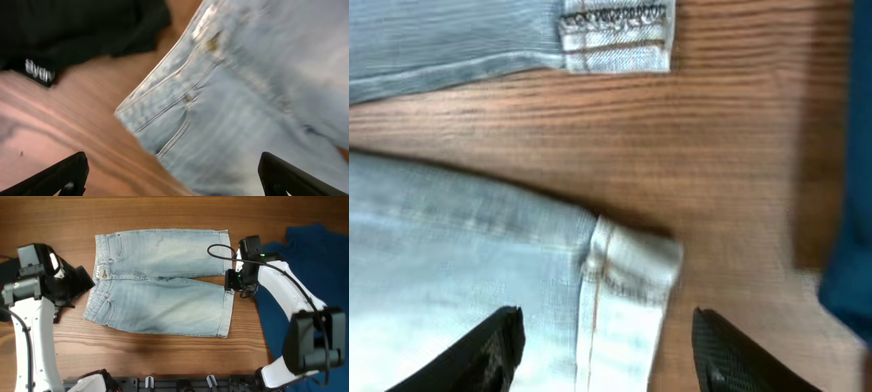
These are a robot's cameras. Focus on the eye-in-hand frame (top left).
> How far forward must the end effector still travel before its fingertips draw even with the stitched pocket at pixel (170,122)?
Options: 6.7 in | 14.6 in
6.7 in
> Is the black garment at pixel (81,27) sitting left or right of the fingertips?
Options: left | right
left
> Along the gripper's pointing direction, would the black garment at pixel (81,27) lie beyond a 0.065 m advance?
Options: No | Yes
Yes
